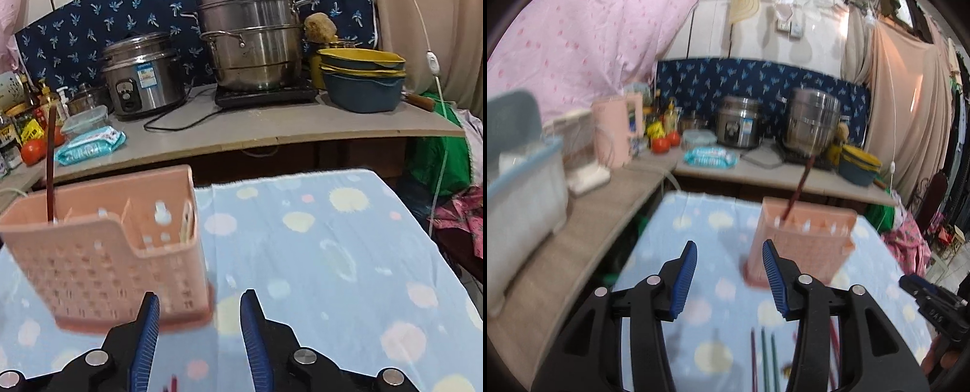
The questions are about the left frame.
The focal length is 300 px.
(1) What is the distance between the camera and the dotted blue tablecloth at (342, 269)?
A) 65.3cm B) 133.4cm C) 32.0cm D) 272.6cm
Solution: C
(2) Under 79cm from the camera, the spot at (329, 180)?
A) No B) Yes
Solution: B
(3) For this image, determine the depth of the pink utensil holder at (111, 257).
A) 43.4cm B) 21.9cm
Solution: B
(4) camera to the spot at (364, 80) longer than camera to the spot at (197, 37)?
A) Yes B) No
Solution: B
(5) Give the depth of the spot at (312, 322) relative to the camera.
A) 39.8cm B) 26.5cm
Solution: B
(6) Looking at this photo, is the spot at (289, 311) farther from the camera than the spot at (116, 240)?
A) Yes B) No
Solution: A
